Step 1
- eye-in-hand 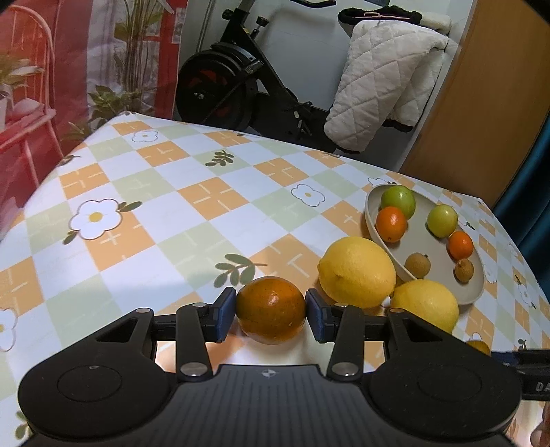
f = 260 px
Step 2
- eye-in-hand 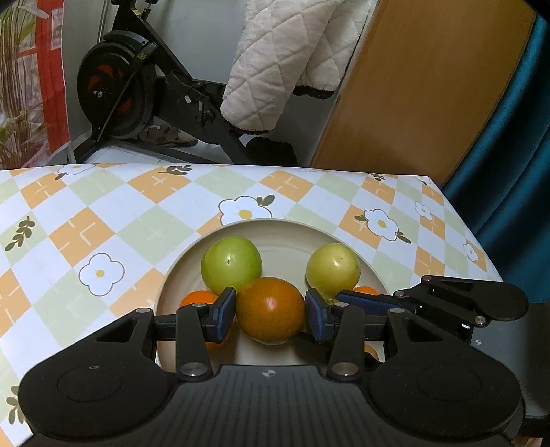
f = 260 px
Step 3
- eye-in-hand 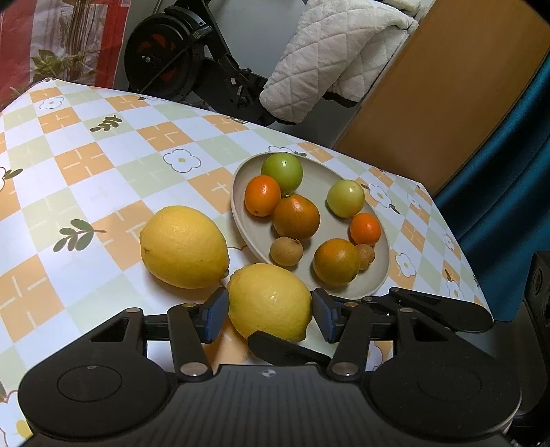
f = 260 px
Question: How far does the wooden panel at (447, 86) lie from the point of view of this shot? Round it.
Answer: 42 cm

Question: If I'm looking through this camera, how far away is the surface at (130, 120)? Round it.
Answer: 28 cm

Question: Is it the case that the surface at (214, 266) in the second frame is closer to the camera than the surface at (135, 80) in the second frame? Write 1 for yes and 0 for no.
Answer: 1

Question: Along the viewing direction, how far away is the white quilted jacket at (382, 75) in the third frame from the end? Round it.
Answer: 60 cm

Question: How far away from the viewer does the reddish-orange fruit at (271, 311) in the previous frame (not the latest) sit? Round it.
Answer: 13 cm

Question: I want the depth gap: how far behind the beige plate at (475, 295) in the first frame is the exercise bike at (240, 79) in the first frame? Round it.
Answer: 72 cm

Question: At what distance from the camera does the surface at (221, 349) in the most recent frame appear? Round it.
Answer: 17 cm

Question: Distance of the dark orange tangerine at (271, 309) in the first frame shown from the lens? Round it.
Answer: 13 cm

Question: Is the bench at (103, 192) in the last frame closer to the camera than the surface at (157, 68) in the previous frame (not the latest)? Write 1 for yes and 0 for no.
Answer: 1

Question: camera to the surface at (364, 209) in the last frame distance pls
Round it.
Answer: 32 cm

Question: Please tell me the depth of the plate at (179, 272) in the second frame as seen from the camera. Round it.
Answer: 18 cm

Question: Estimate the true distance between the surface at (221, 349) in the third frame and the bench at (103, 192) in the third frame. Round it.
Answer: 17 cm

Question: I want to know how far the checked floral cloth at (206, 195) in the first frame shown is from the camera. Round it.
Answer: 26 cm

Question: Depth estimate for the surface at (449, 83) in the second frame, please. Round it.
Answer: 34 cm

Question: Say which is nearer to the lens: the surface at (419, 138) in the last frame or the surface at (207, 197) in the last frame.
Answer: The surface at (207, 197) in the last frame

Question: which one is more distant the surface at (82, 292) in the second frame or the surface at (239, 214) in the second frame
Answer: The surface at (239, 214) in the second frame

